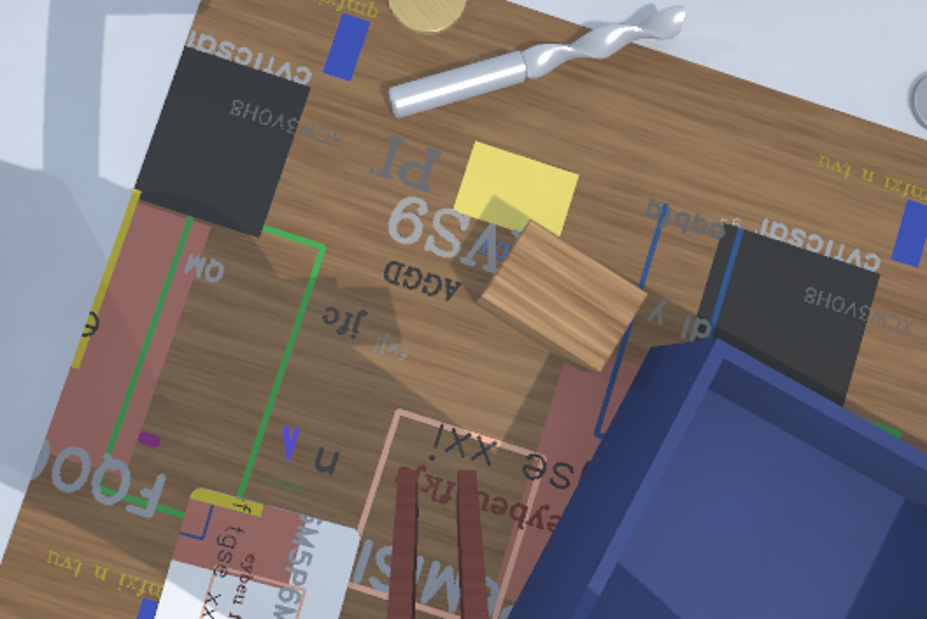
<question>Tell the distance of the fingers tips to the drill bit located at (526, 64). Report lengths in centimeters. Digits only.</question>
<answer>13.4</answer>
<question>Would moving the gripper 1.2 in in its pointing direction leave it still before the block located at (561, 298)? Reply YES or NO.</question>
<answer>YES</answer>
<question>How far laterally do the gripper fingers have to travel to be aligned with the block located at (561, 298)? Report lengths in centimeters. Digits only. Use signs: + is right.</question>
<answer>3.6</answer>
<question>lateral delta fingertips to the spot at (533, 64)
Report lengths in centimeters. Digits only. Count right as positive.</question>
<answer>3.0</answer>
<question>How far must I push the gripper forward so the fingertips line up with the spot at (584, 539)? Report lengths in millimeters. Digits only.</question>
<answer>16</answer>
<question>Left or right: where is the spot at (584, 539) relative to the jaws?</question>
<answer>right</answer>
